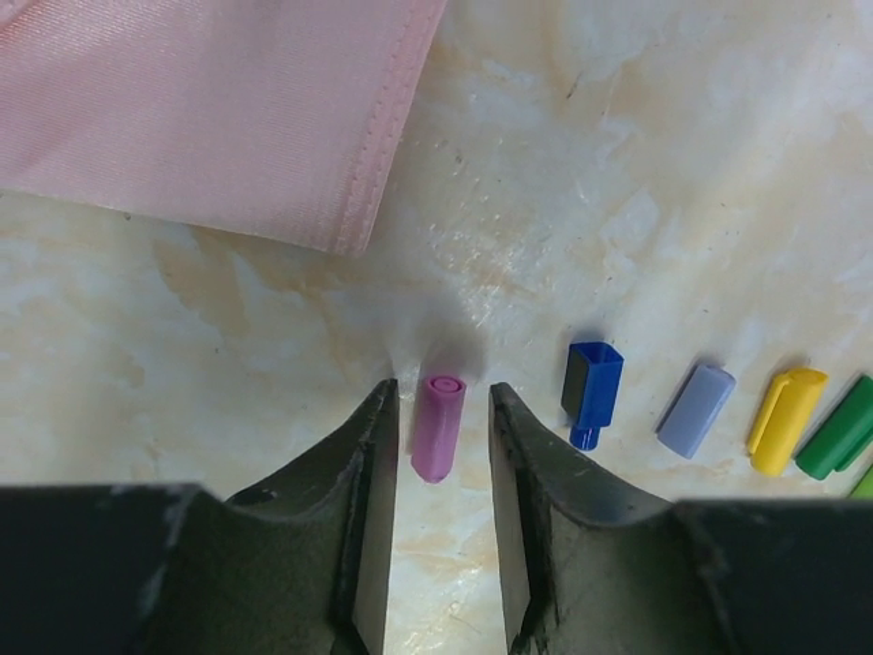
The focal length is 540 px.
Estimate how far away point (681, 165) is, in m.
0.143
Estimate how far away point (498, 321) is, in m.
0.152
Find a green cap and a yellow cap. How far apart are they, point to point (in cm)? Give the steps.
Green cap: pixel (843, 435), depth: about 19.5 cm
Yellow cap: pixel (795, 389), depth: about 17.9 cm
Offset in the image plane: about 3.4 cm
Depth offset = 19.5 - 17.9 = 1.6 cm
Distance = sqrt(offset in the image plane^2 + depth offset^2) = sqrt(3.4^2 + 1.6^2) = 3.8 cm
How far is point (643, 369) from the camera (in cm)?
17.1
